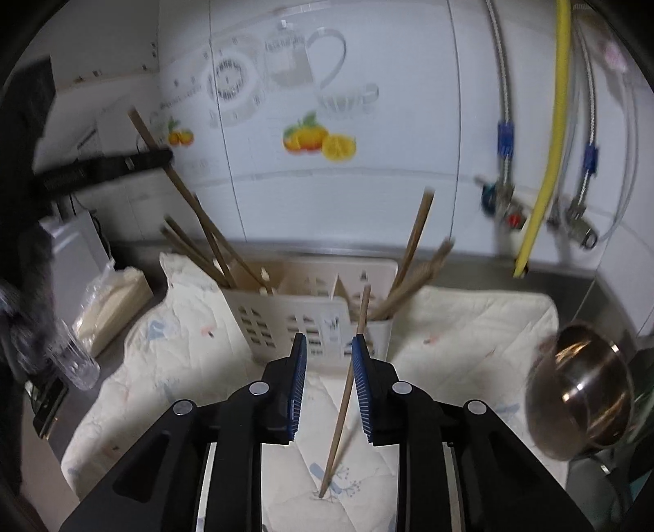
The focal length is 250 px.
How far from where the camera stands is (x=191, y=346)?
1.222 ft

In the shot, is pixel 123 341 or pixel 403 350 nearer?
pixel 403 350

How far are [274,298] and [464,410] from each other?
20.9 cm

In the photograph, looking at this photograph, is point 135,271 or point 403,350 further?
point 135,271

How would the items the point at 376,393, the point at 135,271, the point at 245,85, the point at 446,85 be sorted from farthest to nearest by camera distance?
1. the point at 135,271
2. the point at 245,85
3. the point at 446,85
4. the point at 376,393

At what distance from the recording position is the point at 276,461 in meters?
0.23

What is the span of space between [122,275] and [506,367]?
0.80 m

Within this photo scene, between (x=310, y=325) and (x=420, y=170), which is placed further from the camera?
(x=420, y=170)

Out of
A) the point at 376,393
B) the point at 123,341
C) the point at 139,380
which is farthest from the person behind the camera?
the point at 123,341

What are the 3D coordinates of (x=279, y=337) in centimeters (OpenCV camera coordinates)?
(-5.5, 6.9, 29.0)

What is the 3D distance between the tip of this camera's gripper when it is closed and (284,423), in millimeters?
64

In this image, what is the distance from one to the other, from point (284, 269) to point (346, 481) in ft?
0.85

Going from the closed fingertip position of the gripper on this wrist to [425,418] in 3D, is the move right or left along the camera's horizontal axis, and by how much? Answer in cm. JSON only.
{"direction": "right", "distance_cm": 2.8}

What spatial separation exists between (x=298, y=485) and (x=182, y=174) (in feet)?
1.64

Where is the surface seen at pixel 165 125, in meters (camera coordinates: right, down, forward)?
(-0.285, -0.271, 0.316)

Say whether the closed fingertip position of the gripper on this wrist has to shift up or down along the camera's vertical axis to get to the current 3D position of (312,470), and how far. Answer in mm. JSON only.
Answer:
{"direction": "down", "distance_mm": 174}

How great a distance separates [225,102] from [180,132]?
0.355 feet

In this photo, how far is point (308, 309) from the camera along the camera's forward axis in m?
0.25

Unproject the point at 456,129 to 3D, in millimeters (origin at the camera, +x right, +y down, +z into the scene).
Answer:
(159, -182, 238)

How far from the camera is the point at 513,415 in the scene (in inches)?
8.73

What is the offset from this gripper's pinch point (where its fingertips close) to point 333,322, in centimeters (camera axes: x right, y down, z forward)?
(0.6, 0.8, 12.5)

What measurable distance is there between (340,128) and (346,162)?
0.155ft

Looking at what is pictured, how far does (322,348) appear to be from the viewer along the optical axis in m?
0.29

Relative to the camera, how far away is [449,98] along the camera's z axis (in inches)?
8.52

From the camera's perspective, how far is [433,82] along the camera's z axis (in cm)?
21.0

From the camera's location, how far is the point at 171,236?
0.21 m

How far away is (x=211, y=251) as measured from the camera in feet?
1.39
